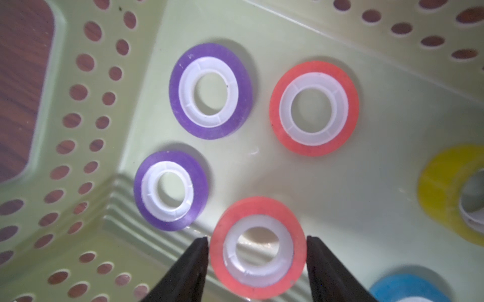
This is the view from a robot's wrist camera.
Input: Which sideways error, right or left from the camera's view, does the gripper have when the blue roll seen at column 403, row 285 is the reference?
Output: left
Input: After mirroring the image left-to-right, would the orange-red tape roll seen at column 262, row 206 sit to the left or right of the blue roll seen at column 403, row 285?
Output: right
Input: If a rail moved the gripper sideways until it reached the yellow roll seen at column 440, row 183, would it carry the gripper right or left in the camera image?
Output: right
Input: Does nudging the yellow roll seen at column 440, row 183 toward the left edge of the picture mean closing in on the orange-red tape roll seen at column 262, row 206 sideways?
Output: yes
